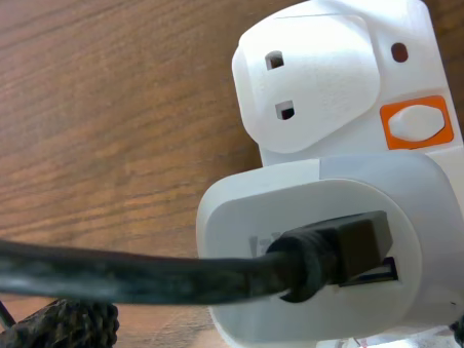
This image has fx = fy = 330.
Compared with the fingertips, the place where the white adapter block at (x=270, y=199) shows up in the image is higher.
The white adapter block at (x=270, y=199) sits 3.2 centimeters from the gripper's fingertips.
